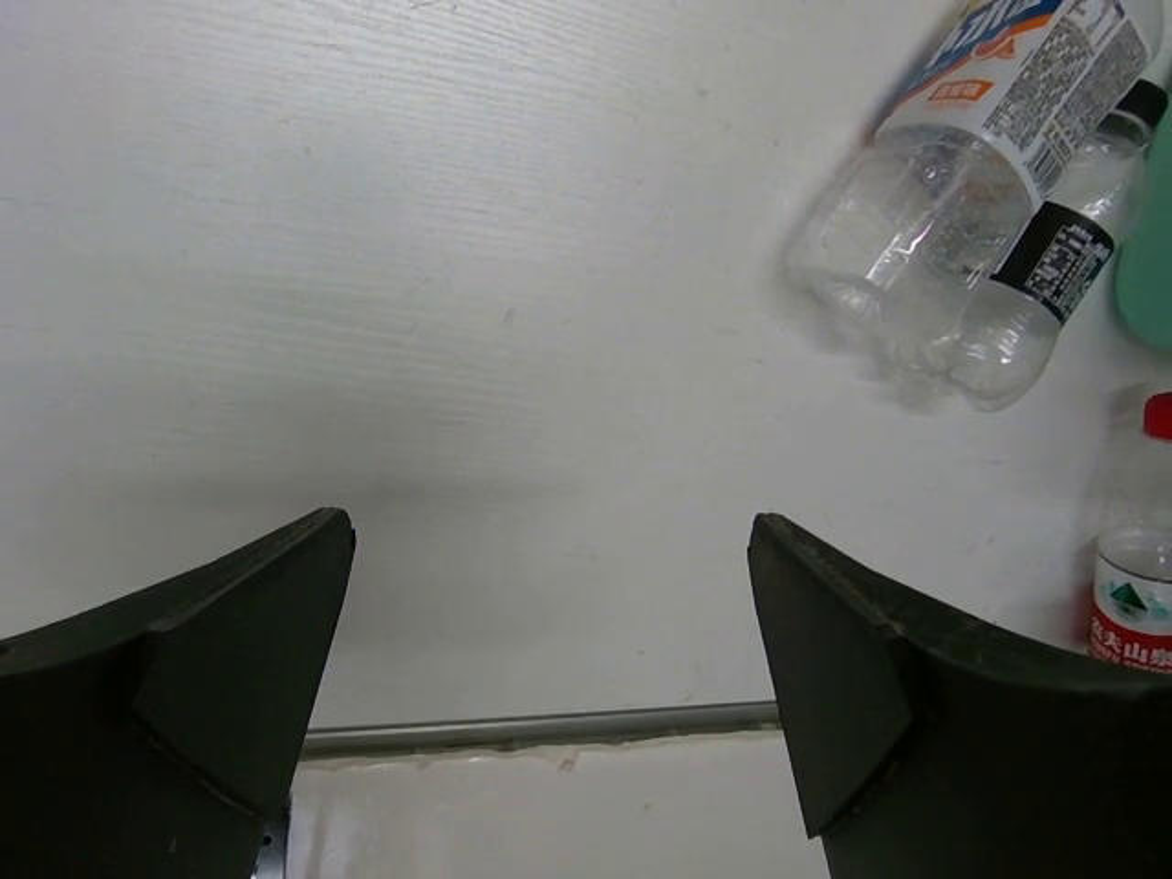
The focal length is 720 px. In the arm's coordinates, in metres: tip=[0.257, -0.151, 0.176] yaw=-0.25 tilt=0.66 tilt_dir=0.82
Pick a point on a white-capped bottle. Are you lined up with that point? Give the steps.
White-capped bottle: pixel (898, 246)
Going straight down, the gripper lands at: (426, 370)
Gap right in the image ≈ 0.188 m
Gap up in the image ≈ 0.048 m
Image right, in the arm's axes = (cos(yaw), sin(yaw)) = (cos(-0.25), sin(-0.25)) = (0.969, -0.247)
Image up, in the arm's axes = (-sin(yaw), cos(yaw)) = (0.247, 0.969)
Move = gap right × image right + gap up × image up = 0.188 × (0.969, -0.247) + 0.048 × (0.247, 0.969) = (0.194, 0.000) m
New position = tip + move = (0.257, -0.151) + (0.194, 0.000) = (0.451, -0.151) m
Length of the move = √(0.194² + 0.000²) = 0.194 m
Lined up (within 0.02 m)? 0.194 ≥ 0.02, so no
